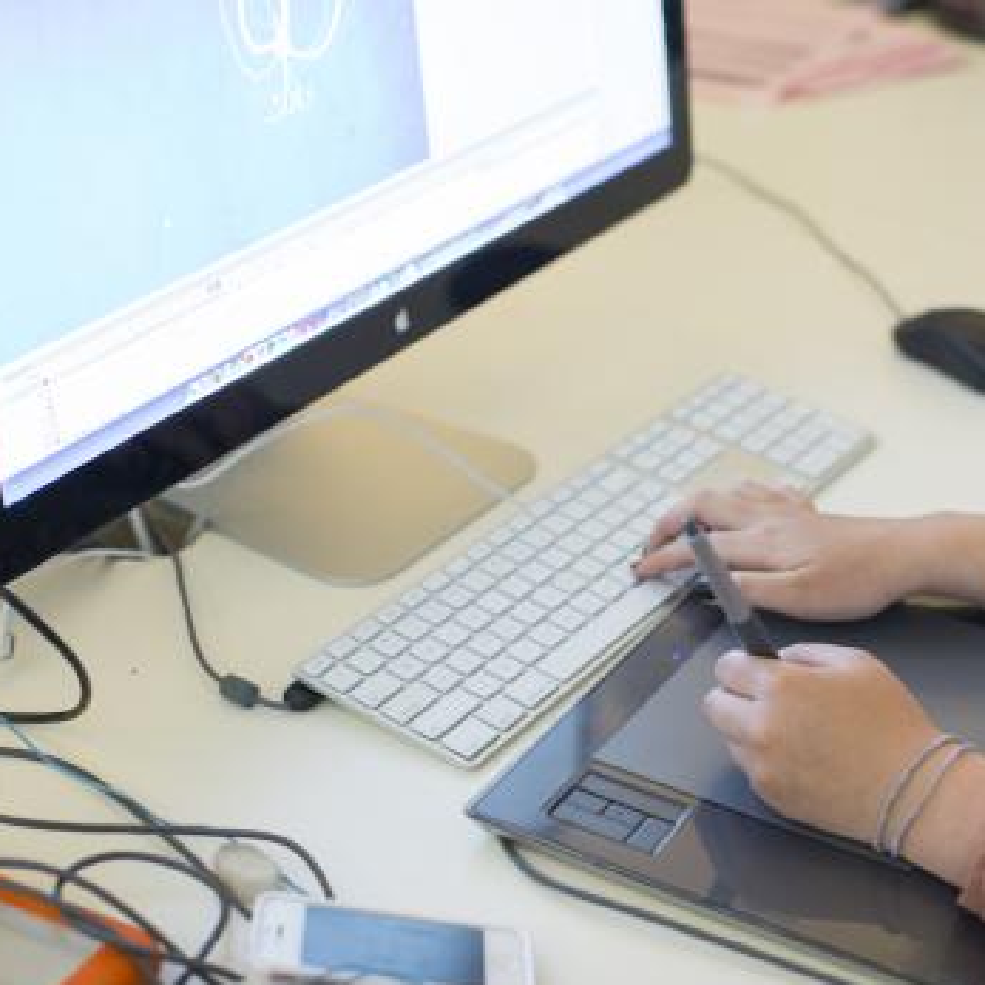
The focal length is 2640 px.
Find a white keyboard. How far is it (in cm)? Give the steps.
Position in the image: (563, 574)
Endpoints: (370, 716), (801, 404)
Apparent size = sqrt((801 - 370)^2 + (716 - 404)^2) = 532 px
True size ≈ 31.5 cm
Depth = focal length * true size / apparent size = 2640 * 31.5 / 532 = 156.3 cm
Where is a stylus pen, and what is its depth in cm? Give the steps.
Position in the image: (730, 597)
Endpoints: (688, 520), (767, 657)
Apparent size = sqrt((767 - 688)^2 + (657 - 520)^2) = 158 px
True size ≈ 8.8 cm
Depth = focal length * true size / apparent size = 2640 * 8.8 / 158 = 147.0 cm
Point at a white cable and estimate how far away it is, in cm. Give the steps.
Position in the image: (376, 415)
Endpoints: (183, 481), (512, 492)
Apparent size = sqrt((512 - 183)^2 + (492 - 481)^2) = 329 px
True size ≈ 21.5 cm
Depth = focal length * true size / apparent size = 2640 * 21.5 / 329 = 172.5 cm
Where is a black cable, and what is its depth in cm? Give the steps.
Position in the image: (804, 225)
Endpoints: (702, 154), (904, 307)
Apparent size = sqrt((904 - 702)^2 + (307 - 154)^2) = 253 px
True size ≈ 19.9 cm
Depth = focal length * true size / apparent size = 2640 * 19.9 / 253 = 207.7 cm
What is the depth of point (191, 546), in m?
1.629
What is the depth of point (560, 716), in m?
1.484
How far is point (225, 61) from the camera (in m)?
1.465
